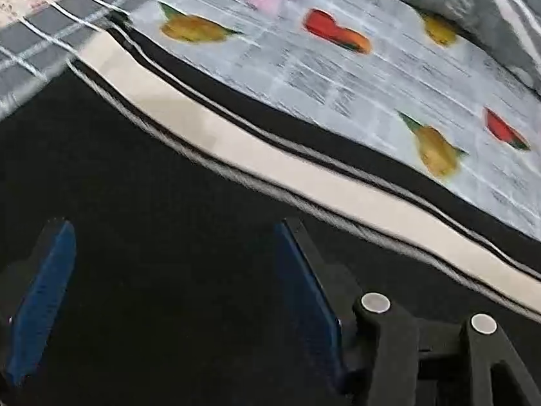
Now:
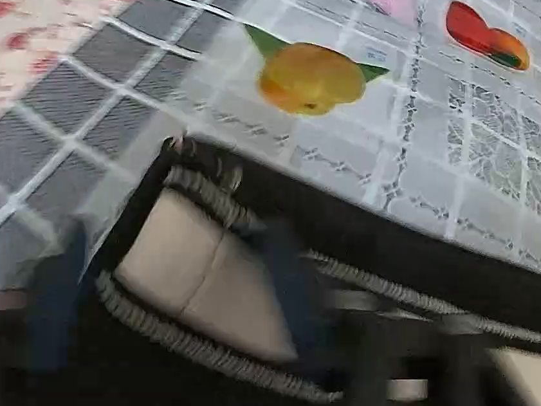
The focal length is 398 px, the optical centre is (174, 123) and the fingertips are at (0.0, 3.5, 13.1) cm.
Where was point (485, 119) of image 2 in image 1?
[307, 63]
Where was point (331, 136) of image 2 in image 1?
[195, 51]
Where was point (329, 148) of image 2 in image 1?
[192, 56]
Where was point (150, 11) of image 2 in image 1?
out of view
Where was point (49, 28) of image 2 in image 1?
out of view
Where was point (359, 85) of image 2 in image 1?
[221, 36]
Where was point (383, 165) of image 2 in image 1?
[225, 67]
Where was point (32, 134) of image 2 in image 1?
[32, 33]
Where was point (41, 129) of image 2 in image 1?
[36, 32]
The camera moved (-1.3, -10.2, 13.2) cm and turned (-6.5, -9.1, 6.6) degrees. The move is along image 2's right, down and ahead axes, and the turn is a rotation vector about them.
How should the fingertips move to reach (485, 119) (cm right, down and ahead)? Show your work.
Match in image 1: (307, 63)
Lens distortion: large, but it mostly cancels out here
With the camera's turn undone = (307, 63) rotated by (6.5, 9.1, -6.6) degrees = (375, -11)
Parallax in y = -11 - 119 = -130 px
Pixels from centre = -11 - 123 = -134 px
Depth = (focal length * move down - pixels from centre * move ahead) / parallax = (398 * (-10.2) - (-134) * 13.2) / (-130) = (-4059.6 - (-1768.8)) / (-130) = -2290.8 / (-130) = 17.6 cm
Right of the camera ≈ 17.8 cm
Down from the camera ≈ -0.3 cm
From the fingertips = (right, down, depth) - fingertips = (17.8, -0.3, 17.6) - (0.0, 3.5, 13.1) = (17.8, -3.8, 4.5) cm
Would the fingertips close on that exact spot? no
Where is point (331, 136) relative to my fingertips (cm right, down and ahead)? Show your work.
Match in image 1: (195, 51)
Lens distortion: small
With the camera's turn undone = (195, 51) rotated by (6.5, 9.1, -6.6) degrees = (249, -5)
Parallax in y = -5 - 136 = -141 px
Pixels from centre = -5 - 123 = -128 px
Depth = (focal length * move down - pixels from centre * move ahead) / parallax = (398 * (-10.2) - (-128) * 13.2) / (-141) = (-4059.6 - (-1689.6)) / (-141) = -2370 / (-141) = 16.8 cm
Right of the camera ≈ 7.0 cm
Down from the camera ≈ 0.6 cm
From the fingertips = (right, down, depth) - fingertips = (7.0, 0.6, 16.8) - (0.0, 3.5, 13.1) = (7.0, -2.9, 3.7) cm
Would the fingertips close on that exact spot? no
